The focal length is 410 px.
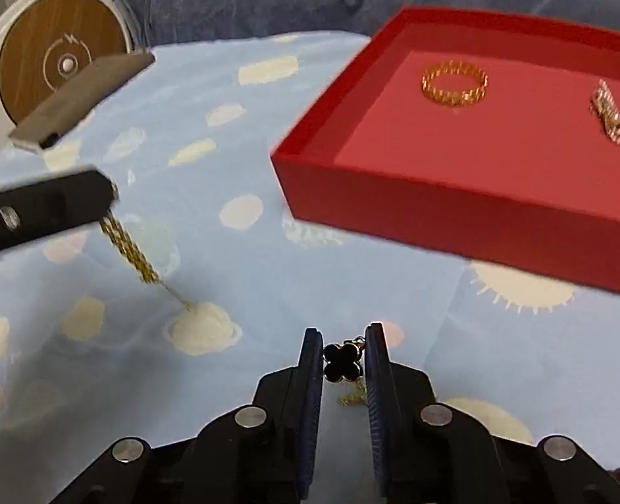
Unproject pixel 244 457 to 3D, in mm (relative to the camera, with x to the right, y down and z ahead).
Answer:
(-13, 40, 71)

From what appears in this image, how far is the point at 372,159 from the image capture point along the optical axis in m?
0.265

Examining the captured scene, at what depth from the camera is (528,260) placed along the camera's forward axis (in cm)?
17.7

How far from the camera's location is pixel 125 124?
1.270 feet

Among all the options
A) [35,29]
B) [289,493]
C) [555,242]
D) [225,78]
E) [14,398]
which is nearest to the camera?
[289,493]

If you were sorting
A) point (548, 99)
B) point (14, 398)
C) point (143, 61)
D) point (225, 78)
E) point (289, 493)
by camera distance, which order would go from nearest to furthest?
point (289, 493) → point (14, 398) → point (548, 99) → point (225, 78) → point (143, 61)

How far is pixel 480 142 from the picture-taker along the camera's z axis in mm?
253

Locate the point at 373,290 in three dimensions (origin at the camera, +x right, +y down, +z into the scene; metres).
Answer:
(0.032, 0.019, 0.202)

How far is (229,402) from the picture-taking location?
0.588 ft

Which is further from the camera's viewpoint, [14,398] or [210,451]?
[14,398]

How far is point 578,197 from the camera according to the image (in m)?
0.203

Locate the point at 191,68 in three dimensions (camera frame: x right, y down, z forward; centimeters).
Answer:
(-14.8, -22.1, 44.4)

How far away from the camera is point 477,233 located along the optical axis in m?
0.181

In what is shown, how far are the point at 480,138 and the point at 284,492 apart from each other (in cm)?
25.8

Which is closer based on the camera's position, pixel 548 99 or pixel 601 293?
pixel 601 293

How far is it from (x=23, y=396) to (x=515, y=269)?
30.2 cm

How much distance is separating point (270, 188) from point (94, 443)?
0.192 meters

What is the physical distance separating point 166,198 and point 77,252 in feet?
0.265

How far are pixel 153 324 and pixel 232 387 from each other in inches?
2.57

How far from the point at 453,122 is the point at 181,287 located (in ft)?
0.715

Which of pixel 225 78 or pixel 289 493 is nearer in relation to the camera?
pixel 289 493

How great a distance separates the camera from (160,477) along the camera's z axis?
0.215 feet

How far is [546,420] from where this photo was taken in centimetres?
14.0
